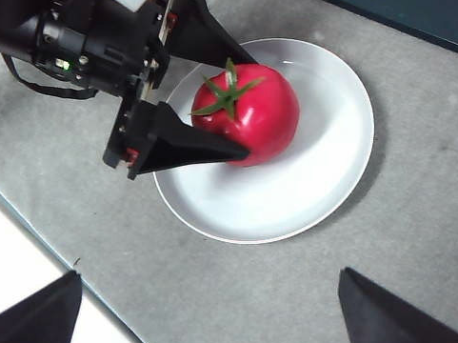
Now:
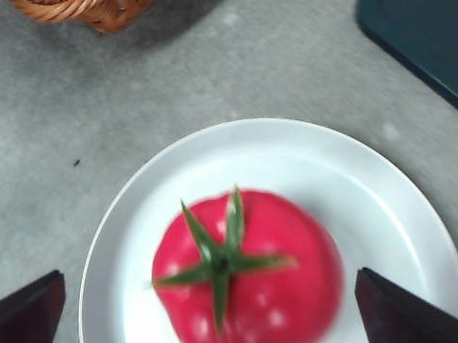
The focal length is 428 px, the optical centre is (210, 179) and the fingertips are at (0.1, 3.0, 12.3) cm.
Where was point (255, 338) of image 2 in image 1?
[251, 128]
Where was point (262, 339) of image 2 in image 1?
[254, 128]
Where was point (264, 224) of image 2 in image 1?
[246, 74]
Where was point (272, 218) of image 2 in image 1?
[251, 72]
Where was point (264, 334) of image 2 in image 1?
[254, 126]
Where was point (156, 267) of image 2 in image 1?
[193, 109]
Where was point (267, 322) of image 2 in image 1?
[254, 120]
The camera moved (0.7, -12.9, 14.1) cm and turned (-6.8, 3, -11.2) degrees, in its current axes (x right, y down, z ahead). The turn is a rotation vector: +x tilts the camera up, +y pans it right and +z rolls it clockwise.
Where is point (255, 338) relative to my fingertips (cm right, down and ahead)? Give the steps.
In image 1: (251, 128)
Lens distortion: small
Without the rotation = (251, 128) rotated by (6.8, -3, 11.2) degrees = (243, 83)
Parallax in y = 83 - 338 = -255 px
Pixels from centre = 83 - 179 = -96 px
Depth = (focal length * move down - pixels from centre * move ahead) / parallax = (428 * (-12.9) - (-96) * 14.1) / (-255) = (-5521.2 - (-1353.6)) / (-255) = -4167.6 / (-255) = 16.3 cm
Right of the camera = (x - centre x) * depth / focal length = (255 - 210) * 16.3 / 428 = 1.7 cm
Down from the camera = (y - centre y) * depth / focal length = (338 - 179) * 16.3 / 428 = 6.1 cm
Offset = (right, down, depth) - fingertips = (1.7, 6.1, 16.3) - (0.1, 3.0, 12.3) = (1.6, 3.1, 4.0) cm
If I closed now, would that point be between the fingertips? no
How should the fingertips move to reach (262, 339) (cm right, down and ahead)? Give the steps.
In image 1: (254, 128)
Lens distortion: small
Without the rotation = (254, 128) rotated by (6.8, -3, 11.2) degrees = (246, 84)
Parallax in y = 84 - 339 = -255 px
Pixels from centre = 84 - 179 = -95 px
Depth = (focal length * move down - pixels from centre * move ahead) / parallax = (428 * (-12.9) - (-95) * 14.1) / (-255) = (-5521.2 - (-1339.5)) / (-255) = -4181.7 / (-255) = 16.4 cm
Right of the camera = (x - centre x) * depth / focal length = (262 - 210) * 16.4 / 428 = 2.0 cm
Down from the camera = (y - centre y) * depth / focal length = (339 - 179) * 16.4 / 428 = 6.1 cm
Offset = (right, down, depth) - fingertips = (2.0, 6.1, 16.4) - (0.1, 3.0, 12.3) = (1.9, 3.1, 4.1) cm
If I closed now, would that point be between the fingertips? no
